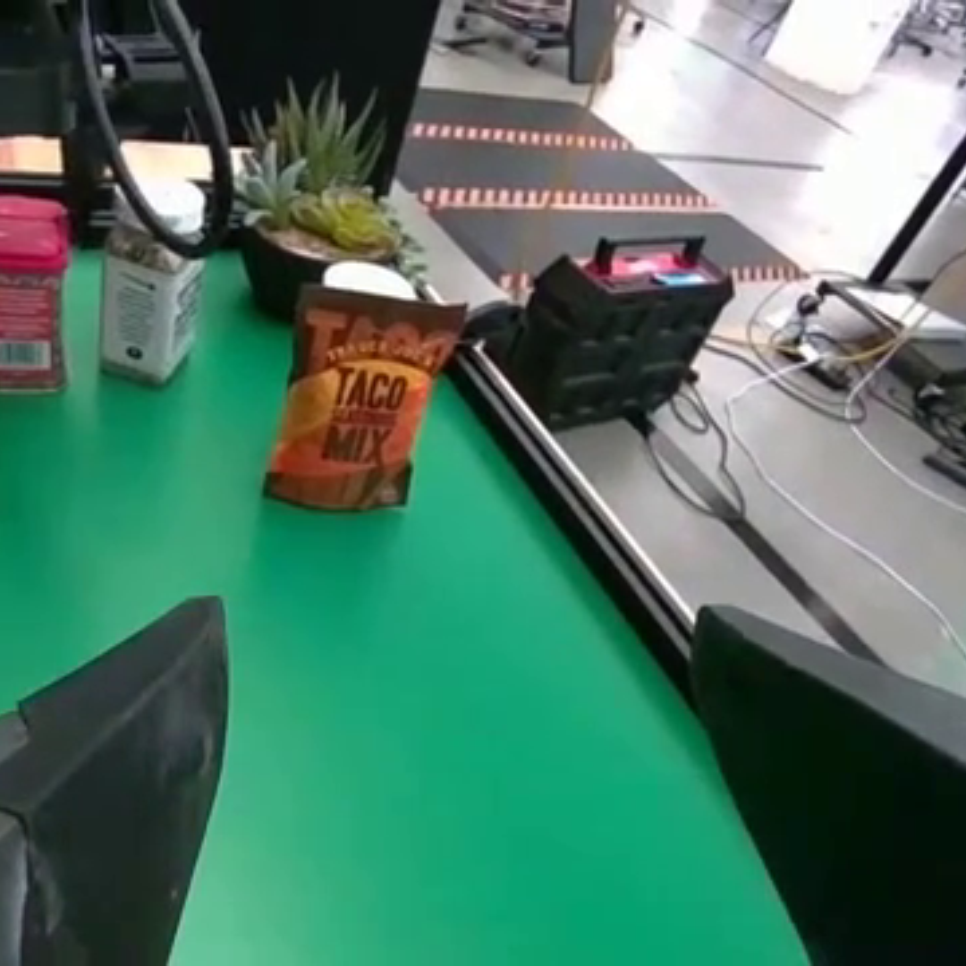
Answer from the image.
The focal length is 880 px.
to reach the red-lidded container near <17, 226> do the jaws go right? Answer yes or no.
no
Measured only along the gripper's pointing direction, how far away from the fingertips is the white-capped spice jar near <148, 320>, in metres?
0.377 m
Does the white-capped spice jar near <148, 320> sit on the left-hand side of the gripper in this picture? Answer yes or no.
yes
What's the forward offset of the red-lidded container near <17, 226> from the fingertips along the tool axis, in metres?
0.355 m
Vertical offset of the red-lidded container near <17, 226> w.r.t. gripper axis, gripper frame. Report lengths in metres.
up 0.025 m
